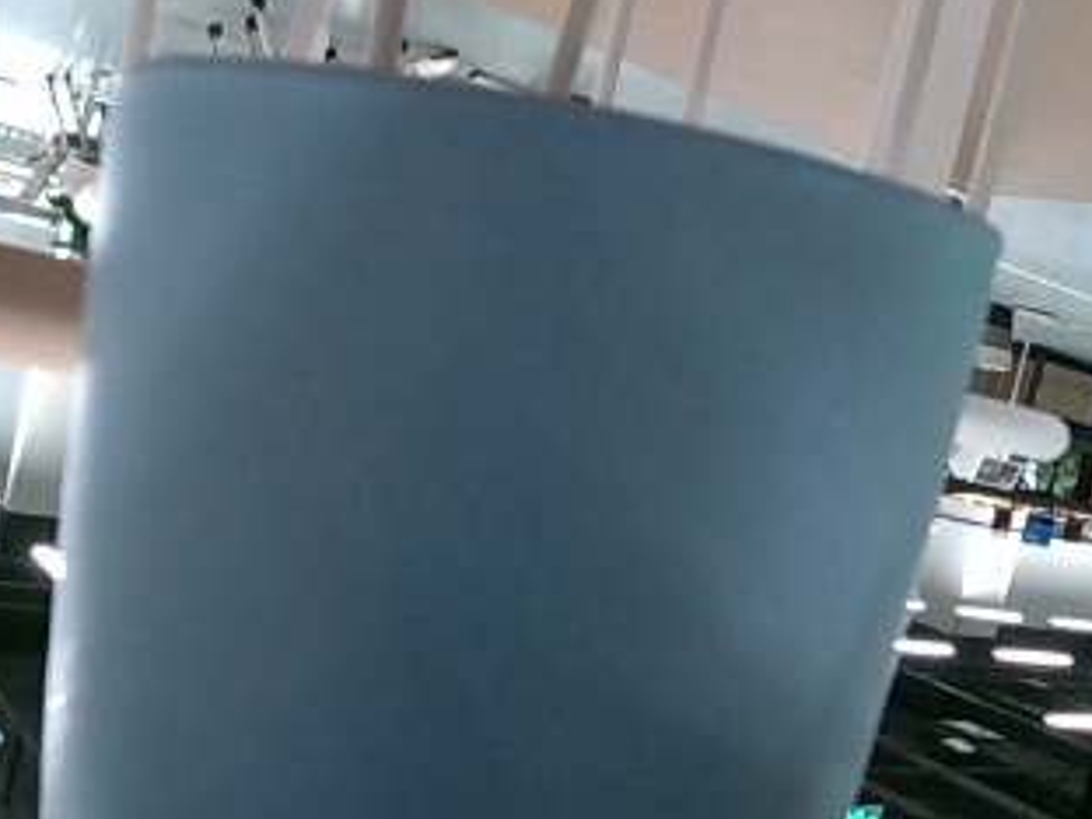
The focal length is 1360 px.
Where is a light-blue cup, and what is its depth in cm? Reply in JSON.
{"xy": [509, 449], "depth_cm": 8.9}
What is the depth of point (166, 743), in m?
0.099
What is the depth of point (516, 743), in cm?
9.3
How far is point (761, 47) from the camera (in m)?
0.627
